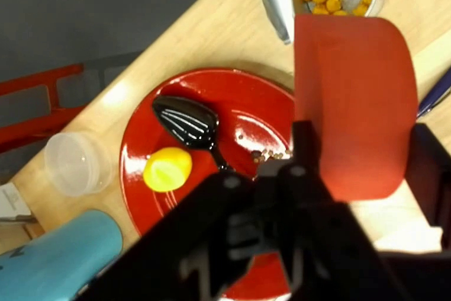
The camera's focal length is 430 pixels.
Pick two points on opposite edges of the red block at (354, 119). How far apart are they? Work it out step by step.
True span ~ 7.2 cm
Endpoints: (354, 201), (356, 17)
Span in the image = sqrt((356 - 354)**2 + (201 - 17)**2) = 184 px
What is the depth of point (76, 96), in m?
1.944
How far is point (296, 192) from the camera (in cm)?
11.4
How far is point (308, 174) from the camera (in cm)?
12.3
